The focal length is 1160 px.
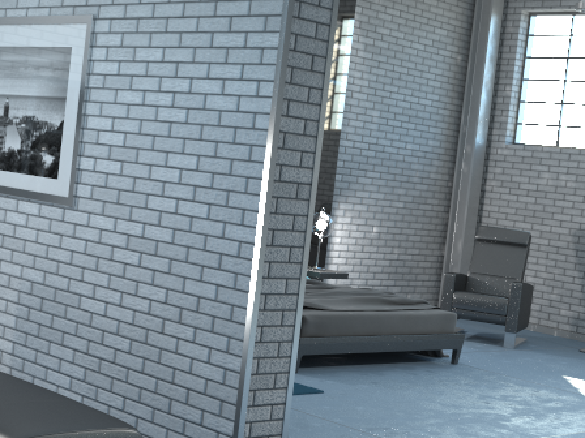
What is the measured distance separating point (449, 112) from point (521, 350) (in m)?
3.26

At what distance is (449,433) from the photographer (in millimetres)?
6800

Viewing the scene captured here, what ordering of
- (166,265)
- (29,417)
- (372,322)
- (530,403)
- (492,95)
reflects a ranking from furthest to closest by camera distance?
1. (492,95)
2. (372,322)
3. (530,403)
4. (166,265)
5. (29,417)

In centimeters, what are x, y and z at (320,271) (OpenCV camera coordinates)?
(27, 50, 1100)

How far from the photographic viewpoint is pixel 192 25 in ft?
17.9

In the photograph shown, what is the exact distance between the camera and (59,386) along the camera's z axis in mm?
6100

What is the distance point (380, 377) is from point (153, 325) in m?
3.25

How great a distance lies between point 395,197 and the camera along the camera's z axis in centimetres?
1254

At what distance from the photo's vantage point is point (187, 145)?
5.45 meters

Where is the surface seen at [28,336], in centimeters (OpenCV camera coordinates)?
(-145, 65, 634)

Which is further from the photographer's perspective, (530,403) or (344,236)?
(344,236)

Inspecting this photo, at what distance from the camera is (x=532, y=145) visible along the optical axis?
1291 cm

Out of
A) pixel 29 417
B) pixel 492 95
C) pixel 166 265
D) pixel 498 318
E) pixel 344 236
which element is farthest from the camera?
pixel 492 95

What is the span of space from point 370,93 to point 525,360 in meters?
3.40

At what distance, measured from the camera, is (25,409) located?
15.2 feet

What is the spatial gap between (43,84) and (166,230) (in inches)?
53.8

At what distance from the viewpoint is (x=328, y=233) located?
36.7 ft

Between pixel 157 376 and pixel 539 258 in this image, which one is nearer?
pixel 157 376

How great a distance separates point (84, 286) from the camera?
5.99m

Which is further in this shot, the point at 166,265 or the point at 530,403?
the point at 530,403

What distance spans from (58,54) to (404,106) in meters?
6.71

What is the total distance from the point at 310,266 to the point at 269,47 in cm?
628

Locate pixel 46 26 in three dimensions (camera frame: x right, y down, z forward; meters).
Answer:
(-1.35, -1.06, 6.35)
